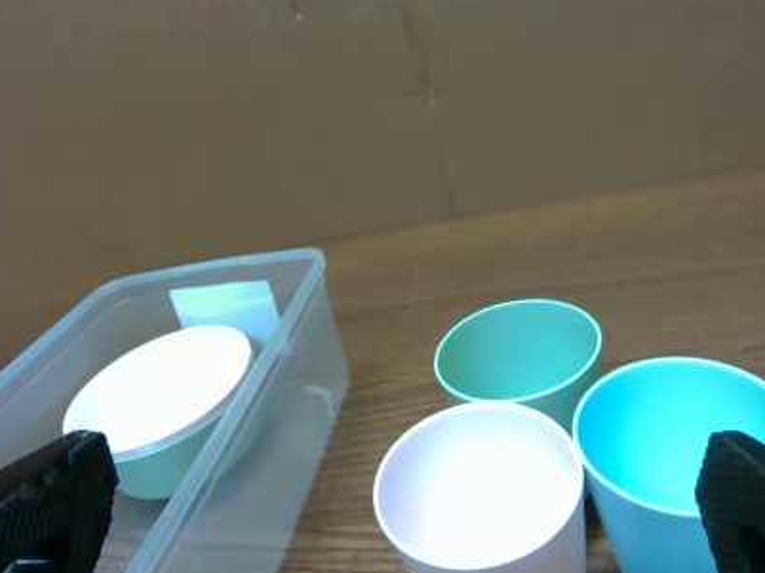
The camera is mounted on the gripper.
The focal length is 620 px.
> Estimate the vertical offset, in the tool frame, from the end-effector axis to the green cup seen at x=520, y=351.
down by 11.7 centimetres
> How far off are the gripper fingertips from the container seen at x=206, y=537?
19.1 centimetres
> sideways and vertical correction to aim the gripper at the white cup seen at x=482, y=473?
right by 3.2 centimetres, then down by 10.8 centimetres
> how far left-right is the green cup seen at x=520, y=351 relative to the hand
right by 6.3 centimetres
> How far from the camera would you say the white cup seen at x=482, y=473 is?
23.7 centimetres
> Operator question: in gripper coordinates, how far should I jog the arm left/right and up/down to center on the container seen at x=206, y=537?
left by 7.8 centimetres, then down by 14.0 centimetres
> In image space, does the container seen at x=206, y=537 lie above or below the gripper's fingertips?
below
